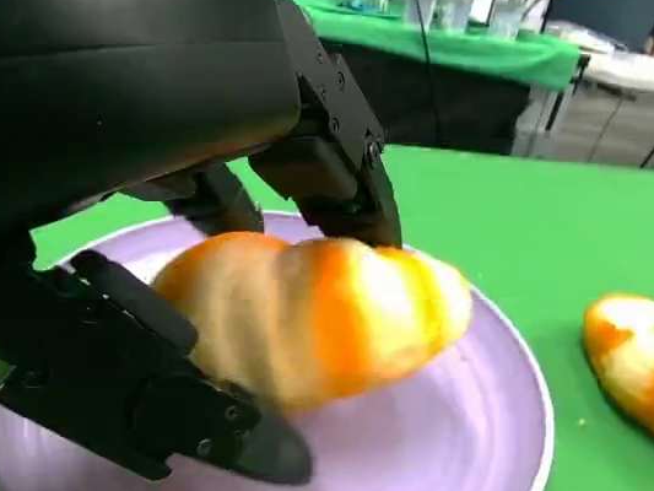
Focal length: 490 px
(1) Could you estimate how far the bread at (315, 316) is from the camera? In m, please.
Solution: Approximately 0.121 m.
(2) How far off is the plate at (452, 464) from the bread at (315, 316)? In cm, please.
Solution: Approximately 8.3 cm.
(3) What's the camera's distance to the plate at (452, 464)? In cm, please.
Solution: Approximately 16.1 cm.
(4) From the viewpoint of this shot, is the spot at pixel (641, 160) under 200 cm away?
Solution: No.
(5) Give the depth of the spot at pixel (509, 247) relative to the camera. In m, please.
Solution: Approximately 0.323 m.
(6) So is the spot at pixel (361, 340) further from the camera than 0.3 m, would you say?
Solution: No.
